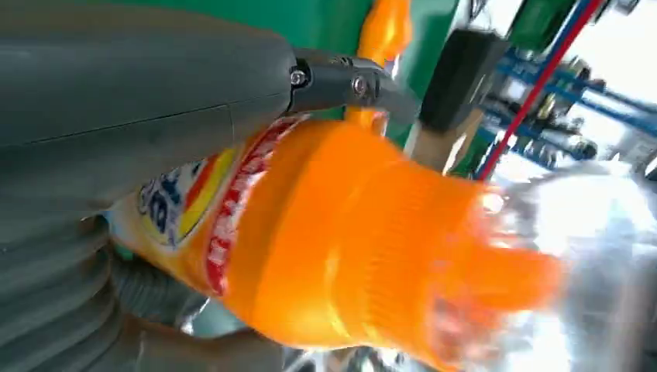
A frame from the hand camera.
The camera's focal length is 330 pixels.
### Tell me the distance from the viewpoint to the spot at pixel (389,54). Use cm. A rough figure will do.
51 centimetres

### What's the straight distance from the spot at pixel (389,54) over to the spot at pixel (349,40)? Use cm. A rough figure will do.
6 centimetres

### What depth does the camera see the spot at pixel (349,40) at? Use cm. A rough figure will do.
50 centimetres

